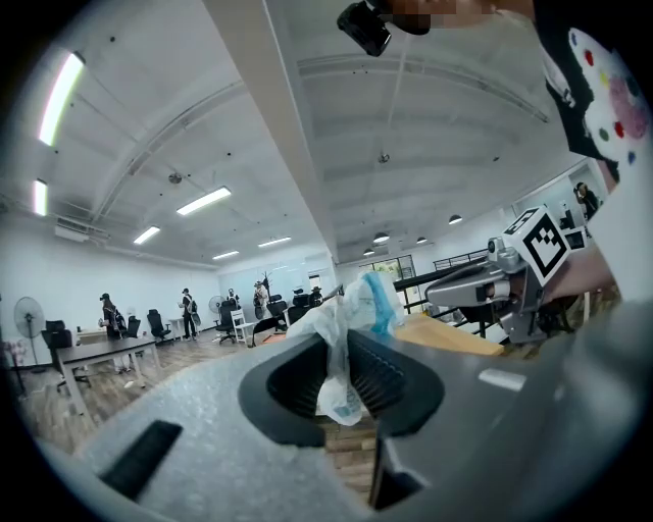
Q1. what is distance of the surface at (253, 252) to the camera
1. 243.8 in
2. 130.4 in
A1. 1.

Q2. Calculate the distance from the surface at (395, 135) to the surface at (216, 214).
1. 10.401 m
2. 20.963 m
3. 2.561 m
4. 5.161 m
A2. 4.

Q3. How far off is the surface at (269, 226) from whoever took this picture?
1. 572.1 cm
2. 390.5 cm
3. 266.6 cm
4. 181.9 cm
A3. 1.

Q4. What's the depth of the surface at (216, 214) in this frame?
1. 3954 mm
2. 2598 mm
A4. 1.

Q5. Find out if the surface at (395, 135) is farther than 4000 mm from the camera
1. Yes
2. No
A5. 2.

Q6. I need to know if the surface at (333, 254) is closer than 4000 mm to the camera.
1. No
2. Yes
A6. 1.

